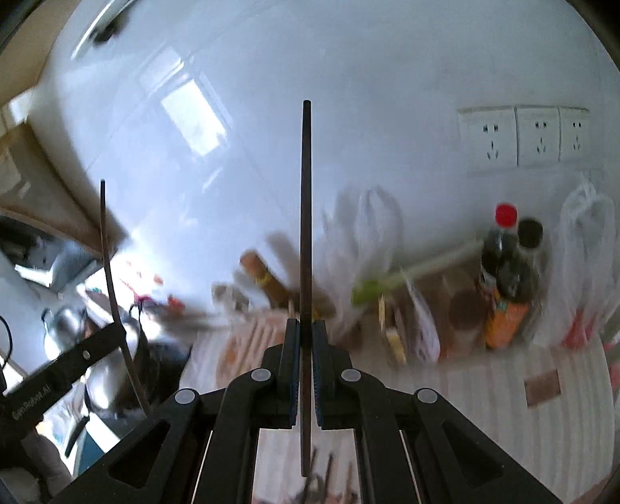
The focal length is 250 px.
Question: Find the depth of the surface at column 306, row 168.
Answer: 13.4 centimeters

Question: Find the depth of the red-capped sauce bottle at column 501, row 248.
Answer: 25.5 centimeters

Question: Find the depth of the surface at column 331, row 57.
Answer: 19.8 centimeters

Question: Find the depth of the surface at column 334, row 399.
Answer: 6.8 centimeters

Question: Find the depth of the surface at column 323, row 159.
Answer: 28.7 centimeters

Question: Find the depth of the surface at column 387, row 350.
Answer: 40.1 centimeters

